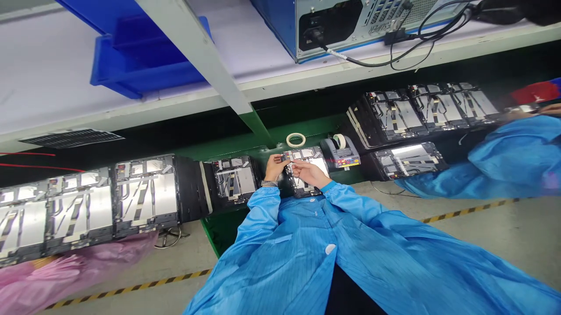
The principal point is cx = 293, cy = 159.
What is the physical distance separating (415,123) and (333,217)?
1.598ft

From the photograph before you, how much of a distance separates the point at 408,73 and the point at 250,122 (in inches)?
48.22

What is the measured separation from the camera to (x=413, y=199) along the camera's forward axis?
138.5 cm

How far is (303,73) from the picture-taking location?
0.32m

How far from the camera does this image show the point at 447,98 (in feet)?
1.60

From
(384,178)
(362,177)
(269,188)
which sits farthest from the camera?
(362,177)

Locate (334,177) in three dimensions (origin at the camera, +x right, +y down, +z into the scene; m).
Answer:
(0.218, 0.129, 0.729)

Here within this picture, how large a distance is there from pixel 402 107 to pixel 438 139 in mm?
472

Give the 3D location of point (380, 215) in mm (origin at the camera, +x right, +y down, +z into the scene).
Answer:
(223, 193, 350)

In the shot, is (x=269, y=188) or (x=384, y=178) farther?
(x=384, y=178)

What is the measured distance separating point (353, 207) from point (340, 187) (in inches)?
3.01

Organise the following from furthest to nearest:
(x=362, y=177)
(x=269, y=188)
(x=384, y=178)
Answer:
(x=362, y=177)
(x=384, y=178)
(x=269, y=188)

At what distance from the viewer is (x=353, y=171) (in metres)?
0.70

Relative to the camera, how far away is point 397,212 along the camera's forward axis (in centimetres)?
36.3

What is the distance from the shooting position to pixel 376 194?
1374mm

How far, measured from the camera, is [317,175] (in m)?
0.44

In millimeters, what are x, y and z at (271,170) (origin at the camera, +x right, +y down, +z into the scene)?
(-75, 54, 481)

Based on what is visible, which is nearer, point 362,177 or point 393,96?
point 393,96

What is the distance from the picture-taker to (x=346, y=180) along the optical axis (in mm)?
701

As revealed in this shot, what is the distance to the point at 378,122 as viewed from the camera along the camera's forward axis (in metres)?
0.46

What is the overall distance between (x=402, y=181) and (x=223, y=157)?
4.026 ft

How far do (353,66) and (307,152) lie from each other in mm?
350
